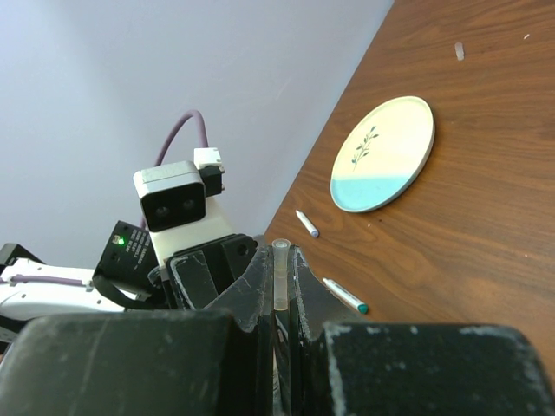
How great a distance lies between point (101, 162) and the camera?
666 millimetres

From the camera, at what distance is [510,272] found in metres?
0.316

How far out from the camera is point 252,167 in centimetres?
77.7

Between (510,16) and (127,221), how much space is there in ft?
2.428

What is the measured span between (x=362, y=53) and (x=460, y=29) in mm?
296

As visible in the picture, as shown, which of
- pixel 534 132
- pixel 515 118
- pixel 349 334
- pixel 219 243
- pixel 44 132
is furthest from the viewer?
pixel 44 132

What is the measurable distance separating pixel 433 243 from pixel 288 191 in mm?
427

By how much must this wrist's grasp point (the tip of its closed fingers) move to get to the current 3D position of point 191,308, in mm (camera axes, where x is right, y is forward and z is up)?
(-57, 65, -42)

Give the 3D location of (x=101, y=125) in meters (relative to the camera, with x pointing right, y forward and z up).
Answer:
(-0.351, 0.650, 0.169)

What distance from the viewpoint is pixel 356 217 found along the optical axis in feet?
1.769

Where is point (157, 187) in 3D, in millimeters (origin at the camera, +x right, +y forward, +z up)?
(-80, 215, 16)

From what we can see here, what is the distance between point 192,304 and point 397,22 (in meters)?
0.730

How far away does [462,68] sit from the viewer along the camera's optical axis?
0.486 m

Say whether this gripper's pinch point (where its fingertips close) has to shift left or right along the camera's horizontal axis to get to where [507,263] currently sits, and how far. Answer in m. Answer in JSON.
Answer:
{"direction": "right", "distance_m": 0.215}

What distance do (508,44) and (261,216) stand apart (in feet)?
1.838

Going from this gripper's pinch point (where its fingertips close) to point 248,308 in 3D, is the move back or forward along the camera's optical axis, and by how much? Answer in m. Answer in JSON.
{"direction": "back", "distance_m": 0.070}

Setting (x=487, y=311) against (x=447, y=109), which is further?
(x=447, y=109)

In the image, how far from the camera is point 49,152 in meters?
0.630

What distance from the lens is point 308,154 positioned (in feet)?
2.674

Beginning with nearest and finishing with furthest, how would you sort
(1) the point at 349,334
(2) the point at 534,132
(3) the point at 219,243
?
(1) the point at 349,334 → (3) the point at 219,243 → (2) the point at 534,132

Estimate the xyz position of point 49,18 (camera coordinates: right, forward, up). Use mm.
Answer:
(-403, 579, 334)

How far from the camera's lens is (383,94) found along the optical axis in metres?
0.626

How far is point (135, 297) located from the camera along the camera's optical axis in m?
0.307

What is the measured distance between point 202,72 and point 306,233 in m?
0.387

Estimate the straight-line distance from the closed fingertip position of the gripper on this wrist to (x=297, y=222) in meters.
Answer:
0.542

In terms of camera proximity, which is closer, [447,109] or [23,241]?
[447,109]
